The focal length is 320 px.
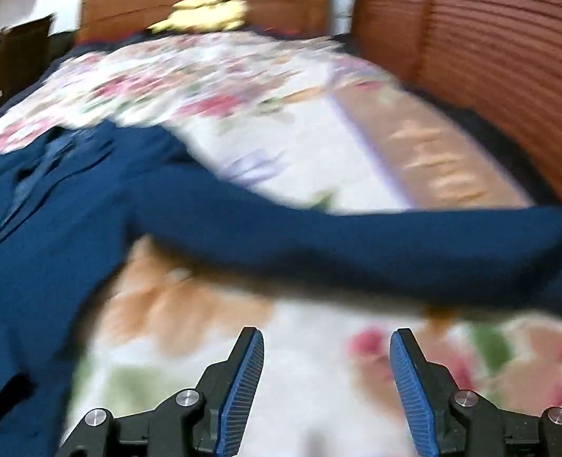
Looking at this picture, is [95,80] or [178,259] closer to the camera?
[178,259]

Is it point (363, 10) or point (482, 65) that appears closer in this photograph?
point (482, 65)

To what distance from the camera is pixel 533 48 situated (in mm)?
371

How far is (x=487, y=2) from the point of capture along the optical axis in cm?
46.0

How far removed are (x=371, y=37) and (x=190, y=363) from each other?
1209mm

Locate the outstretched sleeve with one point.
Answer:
(382, 254)

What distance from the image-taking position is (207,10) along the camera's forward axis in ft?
3.835

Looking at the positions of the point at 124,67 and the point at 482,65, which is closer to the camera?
the point at 482,65

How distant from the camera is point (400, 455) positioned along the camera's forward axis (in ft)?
0.401

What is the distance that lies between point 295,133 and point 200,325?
9.40 inches

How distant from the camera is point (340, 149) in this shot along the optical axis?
323 mm

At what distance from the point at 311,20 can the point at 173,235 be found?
1.537 meters

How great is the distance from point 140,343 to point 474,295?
19.6 centimetres

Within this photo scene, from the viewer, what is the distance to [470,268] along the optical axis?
16.7 centimetres

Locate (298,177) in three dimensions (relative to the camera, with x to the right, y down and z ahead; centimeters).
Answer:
(1.5, -4.4, 28.6)

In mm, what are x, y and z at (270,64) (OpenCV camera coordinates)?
(-29, -316, 584)

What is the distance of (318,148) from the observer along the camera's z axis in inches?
12.80

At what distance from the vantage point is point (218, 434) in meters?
0.062
